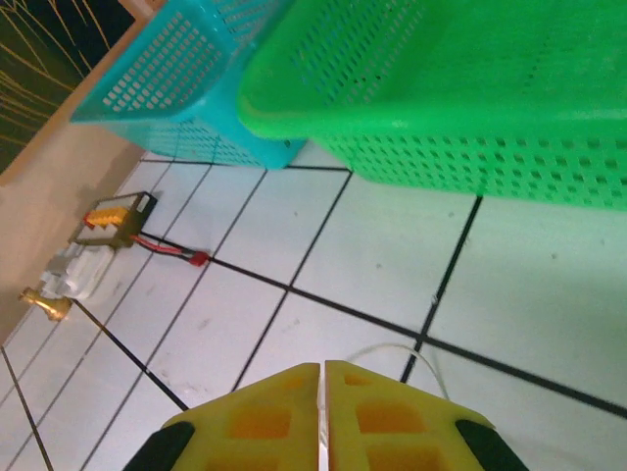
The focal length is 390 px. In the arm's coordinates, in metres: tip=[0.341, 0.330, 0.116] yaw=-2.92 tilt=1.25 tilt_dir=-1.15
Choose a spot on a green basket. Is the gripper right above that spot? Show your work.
Green basket: pixel (482, 59)
Going straight down, the gripper lands at: (453, 462)
Gap right in the picture ≈ 0.086 m
Gap up in the picture ≈ 0.234 m
Picture right, in the arm's axes = (cos(yaw), sin(yaw)) = (cos(-2.92), sin(-2.92)) = (-0.976, -0.220)
Picture up, in the arm's axes = (-sin(yaw), cos(yaw)) = (0.220, -0.976)
Move = gap right × picture right + gap up × picture up = 0.086 × (-0.976, -0.220) + 0.234 × (0.220, -0.976) = (-0.032, -0.247) m
New position = tip + move = (0.341, 0.330) + (-0.032, -0.247) = (0.309, 0.083) m
Distance to move = √((-0.032)² + (-0.247)²) = 0.249 m
Lined up (within 0.02 m)? 0.249 ≥ 0.02, so no
